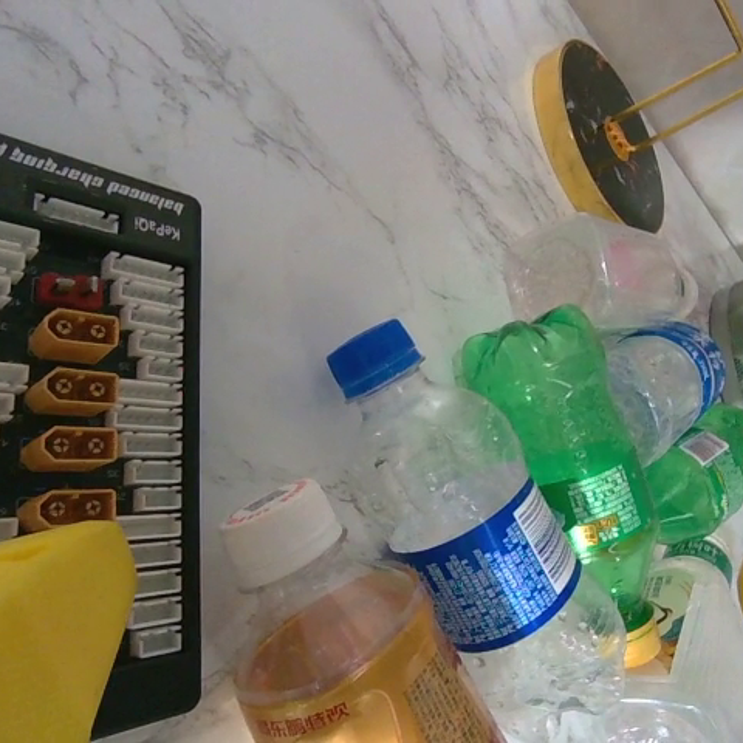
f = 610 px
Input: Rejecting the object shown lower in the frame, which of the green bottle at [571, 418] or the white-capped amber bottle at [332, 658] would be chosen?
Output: the green bottle
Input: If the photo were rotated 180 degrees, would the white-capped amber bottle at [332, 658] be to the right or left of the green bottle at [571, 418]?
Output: right
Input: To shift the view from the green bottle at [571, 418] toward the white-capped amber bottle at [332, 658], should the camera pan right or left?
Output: left
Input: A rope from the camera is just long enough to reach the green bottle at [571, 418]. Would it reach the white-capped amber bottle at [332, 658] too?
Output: yes
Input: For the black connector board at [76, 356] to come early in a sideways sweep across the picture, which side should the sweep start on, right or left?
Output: left
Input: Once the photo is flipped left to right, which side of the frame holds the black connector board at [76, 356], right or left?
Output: right
